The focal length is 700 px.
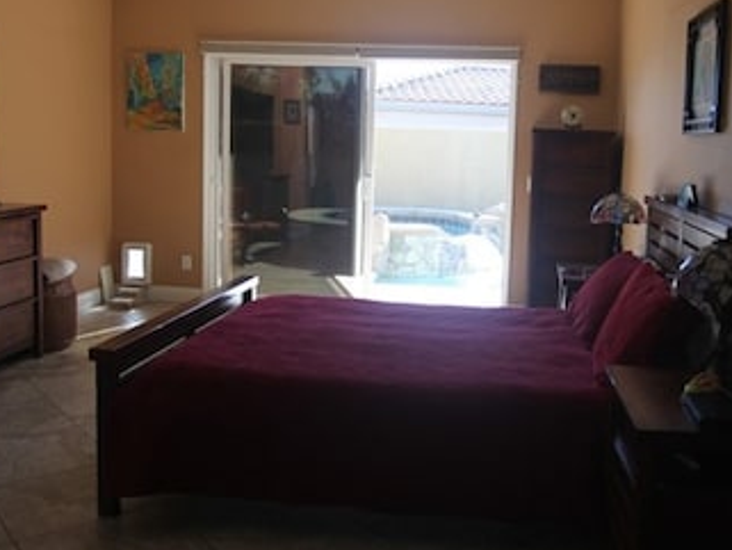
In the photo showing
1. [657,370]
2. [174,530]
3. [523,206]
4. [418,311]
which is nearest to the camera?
[657,370]

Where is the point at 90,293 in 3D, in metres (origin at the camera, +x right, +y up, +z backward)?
(-2.05, -0.11, -5.60)

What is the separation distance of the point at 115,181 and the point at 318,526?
13.4 feet

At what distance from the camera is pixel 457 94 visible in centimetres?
551

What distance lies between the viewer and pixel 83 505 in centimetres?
274

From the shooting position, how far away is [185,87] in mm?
5564

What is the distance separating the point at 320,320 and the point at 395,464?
0.95 meters

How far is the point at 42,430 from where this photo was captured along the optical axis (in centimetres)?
342

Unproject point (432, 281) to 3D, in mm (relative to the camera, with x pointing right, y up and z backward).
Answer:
(576, -46, -5896)

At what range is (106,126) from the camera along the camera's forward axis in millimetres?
5657

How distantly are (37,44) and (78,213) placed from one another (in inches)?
48.5

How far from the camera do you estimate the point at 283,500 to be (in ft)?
8.07

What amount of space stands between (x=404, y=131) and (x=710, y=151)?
3161mm

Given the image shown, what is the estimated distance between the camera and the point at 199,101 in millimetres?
5565

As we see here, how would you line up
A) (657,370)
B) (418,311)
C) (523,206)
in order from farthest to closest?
(523,206) > (418,311) > (657,370)

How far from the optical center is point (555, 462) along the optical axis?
2235mm

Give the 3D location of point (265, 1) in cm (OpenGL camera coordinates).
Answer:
(-75, 210, -531)

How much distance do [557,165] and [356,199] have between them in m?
1.66

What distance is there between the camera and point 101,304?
5.70 meters

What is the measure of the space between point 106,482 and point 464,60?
147 inches

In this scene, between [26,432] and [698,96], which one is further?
[26,432]

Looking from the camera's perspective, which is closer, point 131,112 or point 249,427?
point 249,427

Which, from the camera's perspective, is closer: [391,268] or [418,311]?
[418,311]
